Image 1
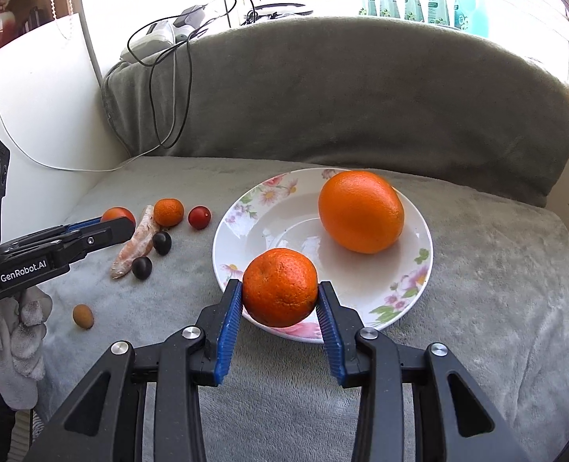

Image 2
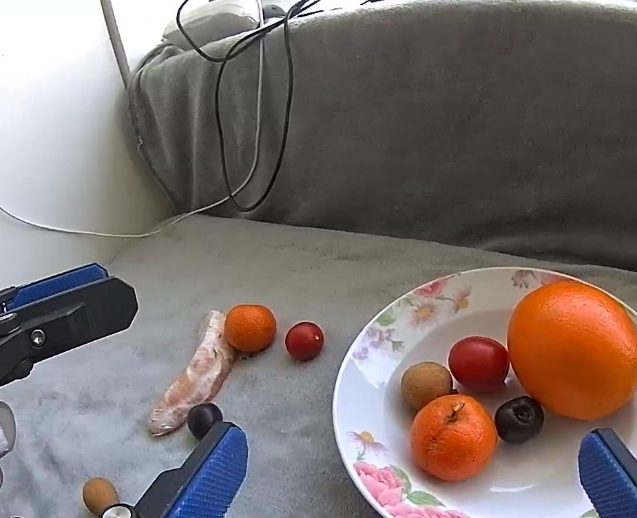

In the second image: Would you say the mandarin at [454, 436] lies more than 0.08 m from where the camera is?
Yes.
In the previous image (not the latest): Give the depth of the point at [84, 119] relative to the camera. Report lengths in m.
0.33 m.
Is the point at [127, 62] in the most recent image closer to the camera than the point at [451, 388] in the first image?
No.
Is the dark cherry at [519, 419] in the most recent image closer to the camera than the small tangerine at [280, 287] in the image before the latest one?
No.
